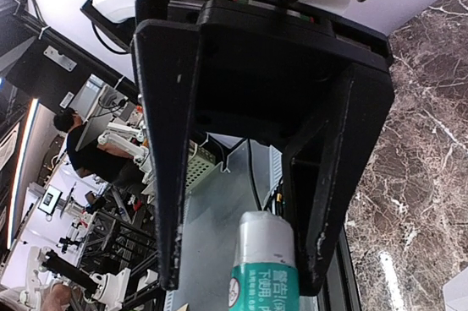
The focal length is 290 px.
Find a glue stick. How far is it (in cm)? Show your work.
Pixel: (264, 283)
Endpoints: (228, 302), (299, 302)
Apparent size = 299 - 228 = 71 px
Real size ≈ 2.2 cm
Depth = focal length × real size / apparent size = 290 × 2.2 / 71 = 9.0 cm
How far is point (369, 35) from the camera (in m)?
0.099
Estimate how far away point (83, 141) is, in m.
0.899
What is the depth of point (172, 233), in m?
0.076
